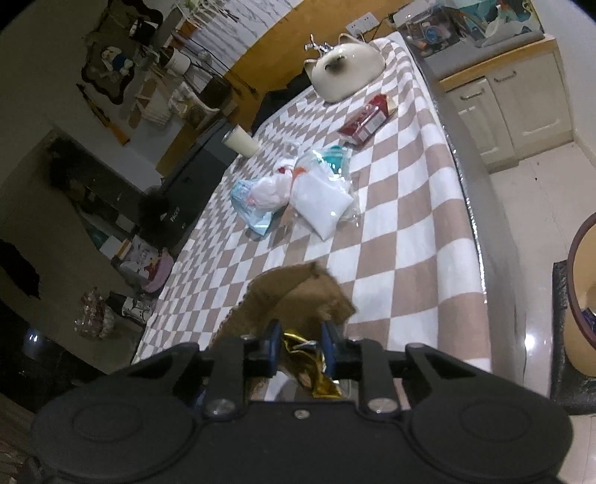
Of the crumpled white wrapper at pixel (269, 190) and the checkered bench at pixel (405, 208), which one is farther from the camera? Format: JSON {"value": "crumpled white wrapper"}
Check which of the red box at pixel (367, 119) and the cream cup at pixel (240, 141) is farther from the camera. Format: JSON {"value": "cream cup"}
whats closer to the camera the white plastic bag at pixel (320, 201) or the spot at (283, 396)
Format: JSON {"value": "spot at (283, 396)"}
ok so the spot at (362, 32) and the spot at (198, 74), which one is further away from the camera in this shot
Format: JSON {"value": "spot at (198, 74)"}
